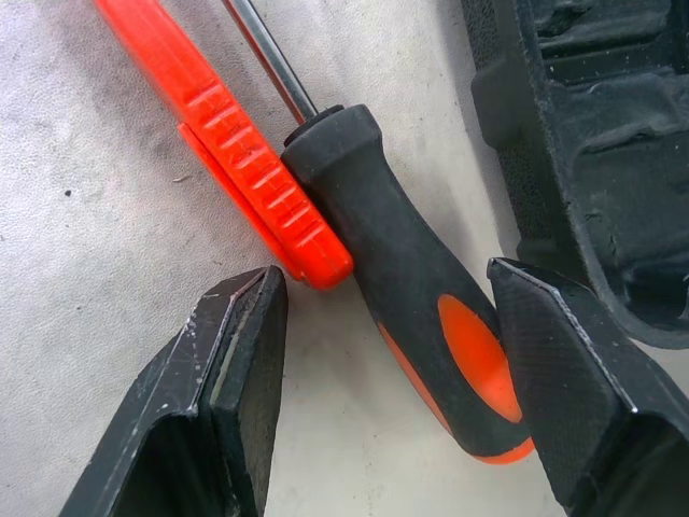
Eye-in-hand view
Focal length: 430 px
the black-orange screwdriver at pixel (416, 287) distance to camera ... 3.7 inches
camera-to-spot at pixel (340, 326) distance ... 4.2 inches
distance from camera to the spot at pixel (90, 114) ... 3.4 inches
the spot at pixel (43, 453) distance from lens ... 3.4 inches
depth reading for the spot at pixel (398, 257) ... 3.6 inches
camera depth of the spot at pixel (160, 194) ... 3.6 inches
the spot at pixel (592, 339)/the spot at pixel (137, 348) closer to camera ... The spot at pixel (592, 339)
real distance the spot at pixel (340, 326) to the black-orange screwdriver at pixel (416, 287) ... 1.0 inches
